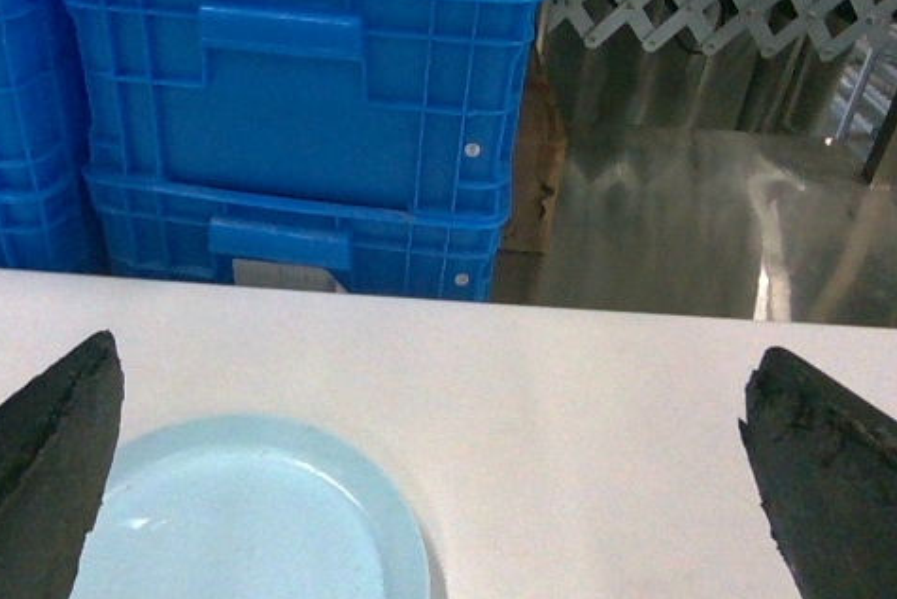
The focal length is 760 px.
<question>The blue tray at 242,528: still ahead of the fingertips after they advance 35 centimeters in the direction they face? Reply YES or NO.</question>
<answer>NO.</answer>
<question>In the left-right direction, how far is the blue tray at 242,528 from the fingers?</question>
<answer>Left: 6.9 centimeters.</answer>
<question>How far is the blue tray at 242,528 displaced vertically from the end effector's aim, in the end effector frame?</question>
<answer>Down: 25.3 centimeters.</answer>
